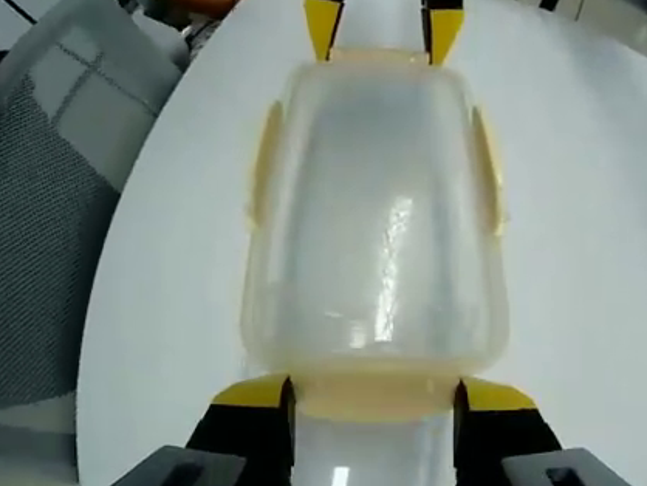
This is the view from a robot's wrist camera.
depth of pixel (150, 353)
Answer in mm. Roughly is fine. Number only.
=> 212
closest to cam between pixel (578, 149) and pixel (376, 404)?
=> pixel (376, 404)
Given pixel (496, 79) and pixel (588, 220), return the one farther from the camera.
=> pixel (496, 79)
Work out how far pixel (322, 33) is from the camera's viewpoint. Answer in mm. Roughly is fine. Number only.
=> 167
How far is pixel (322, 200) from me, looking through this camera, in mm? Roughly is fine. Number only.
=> 202
